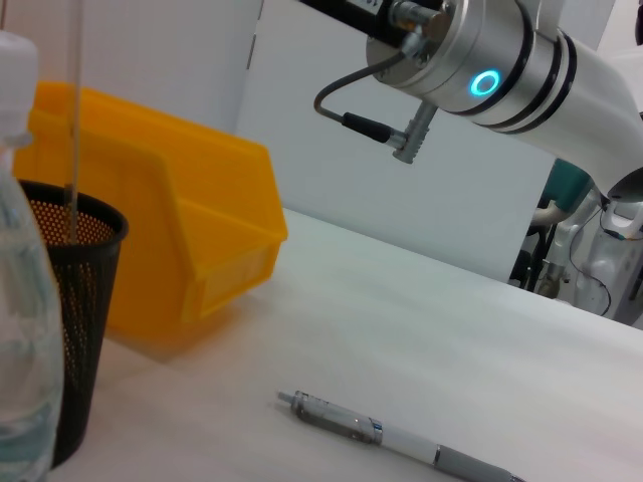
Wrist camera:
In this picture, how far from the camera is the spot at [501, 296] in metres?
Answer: 0.679
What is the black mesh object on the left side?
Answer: It looks like a mesh pen holder.
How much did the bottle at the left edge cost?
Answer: The photo doesn't show a price, so I can't tell what the bottle cost.
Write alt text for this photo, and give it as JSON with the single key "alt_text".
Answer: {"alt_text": "A white table with a pen lying on it, a yellow-orange plastic bin, a black mesh cup and a clear bottle, with part of a robot arm above."}
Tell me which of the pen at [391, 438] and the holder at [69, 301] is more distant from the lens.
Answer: pen
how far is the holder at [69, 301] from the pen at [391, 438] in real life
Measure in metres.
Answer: 0.194
